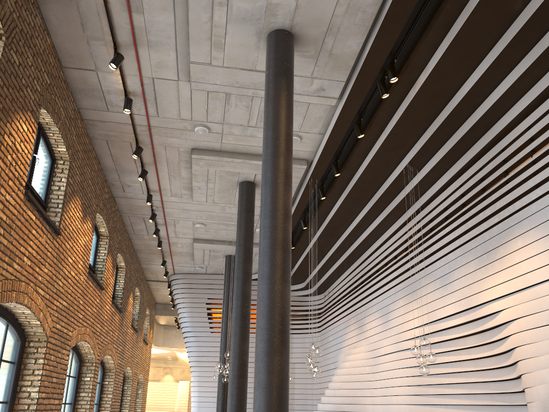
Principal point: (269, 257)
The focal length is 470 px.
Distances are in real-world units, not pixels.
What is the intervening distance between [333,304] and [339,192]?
20.1ft

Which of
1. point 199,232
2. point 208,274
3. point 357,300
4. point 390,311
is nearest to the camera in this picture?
point 390,311

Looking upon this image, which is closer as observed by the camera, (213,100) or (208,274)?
(213,100)

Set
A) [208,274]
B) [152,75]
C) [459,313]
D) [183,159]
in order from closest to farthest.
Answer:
[152,75], [459,313], [183,159], [208,274]

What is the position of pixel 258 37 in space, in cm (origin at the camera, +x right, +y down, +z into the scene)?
(-15, -294, 633)

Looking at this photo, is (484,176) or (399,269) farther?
(399,269)

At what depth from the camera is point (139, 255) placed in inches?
636

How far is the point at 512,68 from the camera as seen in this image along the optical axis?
243 inches

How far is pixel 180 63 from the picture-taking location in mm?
7052

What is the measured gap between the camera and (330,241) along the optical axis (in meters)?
13.2

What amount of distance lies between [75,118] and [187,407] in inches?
1034

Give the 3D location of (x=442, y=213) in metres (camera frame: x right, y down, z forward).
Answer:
(3.26, -0.83, 8.88)

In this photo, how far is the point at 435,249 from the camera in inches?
343

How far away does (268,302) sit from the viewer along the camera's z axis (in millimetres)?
5079

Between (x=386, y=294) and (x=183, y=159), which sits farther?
(x=386, y=294)

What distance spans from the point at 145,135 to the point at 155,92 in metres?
1.39

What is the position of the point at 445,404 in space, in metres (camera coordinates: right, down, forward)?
(3.23, 2.68, 8.63)

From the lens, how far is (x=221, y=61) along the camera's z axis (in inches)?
268

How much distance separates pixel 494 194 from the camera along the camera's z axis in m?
7.00

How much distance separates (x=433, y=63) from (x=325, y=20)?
1616 millimetres

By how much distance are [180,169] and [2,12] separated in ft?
17.0

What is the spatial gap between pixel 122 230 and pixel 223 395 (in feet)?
18.5

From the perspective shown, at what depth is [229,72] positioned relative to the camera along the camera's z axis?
23.0 feet
